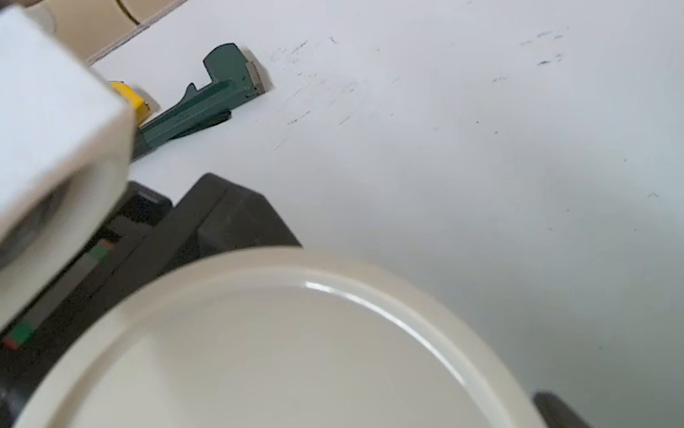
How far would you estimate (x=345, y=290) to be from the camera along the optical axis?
0.098m

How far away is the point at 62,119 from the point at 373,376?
0.190 ft

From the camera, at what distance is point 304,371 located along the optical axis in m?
0.093

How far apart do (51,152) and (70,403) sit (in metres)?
0.041

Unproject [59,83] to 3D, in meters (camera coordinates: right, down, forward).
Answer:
(-0.034, -0.015, 0.063)

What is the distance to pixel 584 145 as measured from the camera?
1.477 ft

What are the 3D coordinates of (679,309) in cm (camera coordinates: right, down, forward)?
(20.0, 4.9, 39.4)

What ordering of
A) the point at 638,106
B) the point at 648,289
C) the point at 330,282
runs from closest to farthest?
the point at 330,282 < the point at 648,289 < the point at 638,106

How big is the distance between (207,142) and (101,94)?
1.466ft

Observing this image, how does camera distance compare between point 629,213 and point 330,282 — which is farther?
point 629,213

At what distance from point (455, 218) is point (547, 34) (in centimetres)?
18.5

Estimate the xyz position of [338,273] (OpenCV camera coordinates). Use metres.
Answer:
(-0.001, 0.009, 0.098)

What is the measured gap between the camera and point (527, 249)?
0.421 metres

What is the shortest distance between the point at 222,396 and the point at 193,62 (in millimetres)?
502

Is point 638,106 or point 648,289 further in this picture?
point 638,106

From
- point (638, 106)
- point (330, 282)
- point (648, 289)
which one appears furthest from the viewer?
point (638, 106)

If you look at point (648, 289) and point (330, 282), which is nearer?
point (330, 282)

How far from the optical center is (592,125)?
457 millimetres

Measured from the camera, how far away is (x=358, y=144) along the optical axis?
0.476 meters

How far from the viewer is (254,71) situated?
0.516 metres

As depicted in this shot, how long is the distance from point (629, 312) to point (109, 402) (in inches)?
14.77

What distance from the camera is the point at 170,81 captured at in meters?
0.537

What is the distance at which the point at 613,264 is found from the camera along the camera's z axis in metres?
0.410
